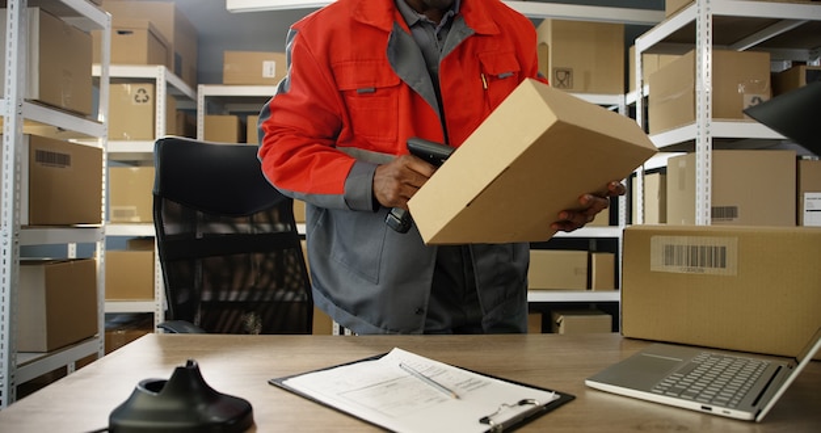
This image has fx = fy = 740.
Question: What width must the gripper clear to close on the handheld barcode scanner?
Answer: approximately 0.07m

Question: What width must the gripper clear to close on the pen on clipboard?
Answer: approximately 0.01m

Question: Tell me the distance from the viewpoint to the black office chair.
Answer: approximately 2.04m

